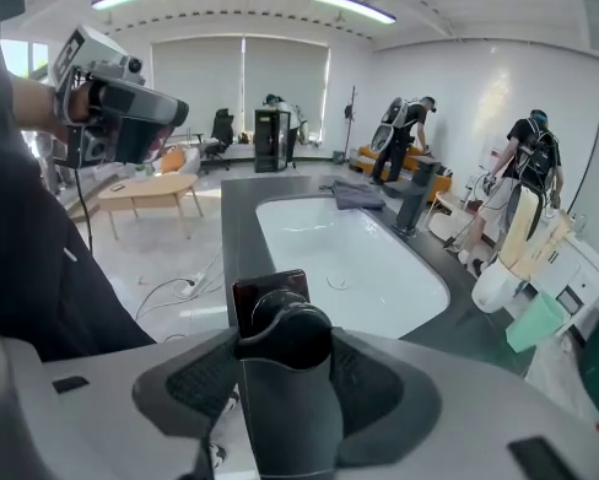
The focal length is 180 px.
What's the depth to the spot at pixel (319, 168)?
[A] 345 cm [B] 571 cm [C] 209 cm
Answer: A
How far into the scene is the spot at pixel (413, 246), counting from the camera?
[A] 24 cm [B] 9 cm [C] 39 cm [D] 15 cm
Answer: C
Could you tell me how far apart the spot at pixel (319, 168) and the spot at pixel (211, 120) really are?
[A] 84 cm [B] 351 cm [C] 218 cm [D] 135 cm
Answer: C
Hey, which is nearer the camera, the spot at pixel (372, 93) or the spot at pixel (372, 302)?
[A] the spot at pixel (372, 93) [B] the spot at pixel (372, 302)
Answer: B
